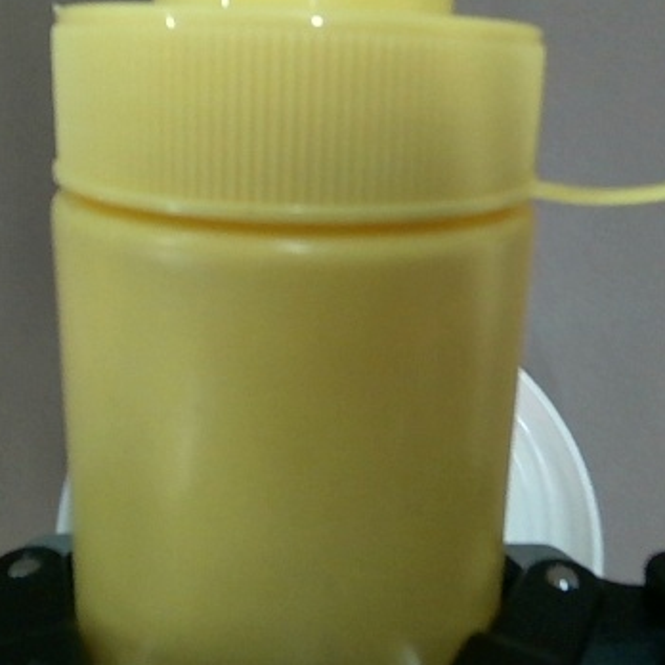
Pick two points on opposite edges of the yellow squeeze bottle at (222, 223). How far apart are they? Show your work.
Physical size ≈ 5.4 cm
Endpoints: (54, 223), (532, 223)
Apparent size = 532 − 54 = 478 px
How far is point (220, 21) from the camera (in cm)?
6.2
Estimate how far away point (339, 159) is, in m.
0.065
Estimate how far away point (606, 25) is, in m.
0.290
